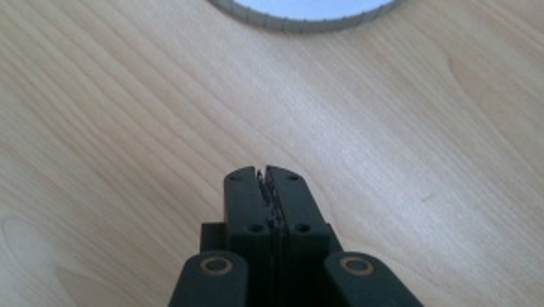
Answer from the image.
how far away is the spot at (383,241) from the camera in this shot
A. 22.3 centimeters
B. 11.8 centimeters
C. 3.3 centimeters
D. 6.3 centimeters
A
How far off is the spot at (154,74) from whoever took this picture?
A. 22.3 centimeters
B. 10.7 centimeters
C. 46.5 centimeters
A
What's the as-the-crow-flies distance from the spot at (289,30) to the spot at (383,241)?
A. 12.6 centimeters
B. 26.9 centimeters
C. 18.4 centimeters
A
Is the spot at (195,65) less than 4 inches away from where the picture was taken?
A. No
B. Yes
A
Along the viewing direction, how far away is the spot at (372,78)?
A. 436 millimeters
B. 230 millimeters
B
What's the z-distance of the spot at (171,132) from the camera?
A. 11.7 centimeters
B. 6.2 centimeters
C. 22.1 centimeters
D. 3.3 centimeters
C
